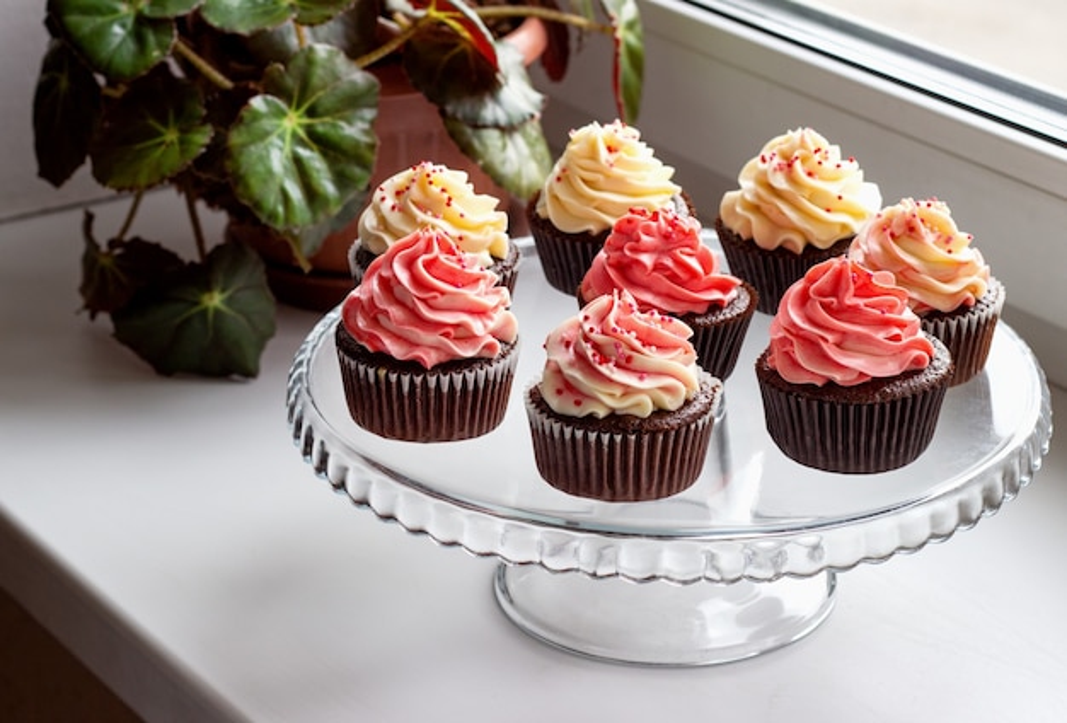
Measured point to point, the glass cake stand @ column 691, row 537 and the pink frosting swirl @ column 430, row 304 are 6 inches apart.
The cake stand pedestal base @ column 662, row 614 and the spot at pixel column 195, row 473 sit about 8 inches from each other.
Given the pink frosting swirl @ column 430, row 304 and the terracotta pot, the farther one from the lens is the terracotta pot.
Seen from the camera, the brown paper liner @ column 856, row 416 lies at a depth of 35 inches.
Relative to the camera, the cupcake @ column 851, row 372 sits at a depth of 35 inches.
The camera's distance to the spot at pixel column 566, row 350 comes out to 35 inches.
The estimated depth of the glass cake stand from the camera is 32 inches.
Of the two, the spot at pixel column 457, row 123 and the cake stand pedestal base, the one nearest the camera is the cake stand pedestal base.
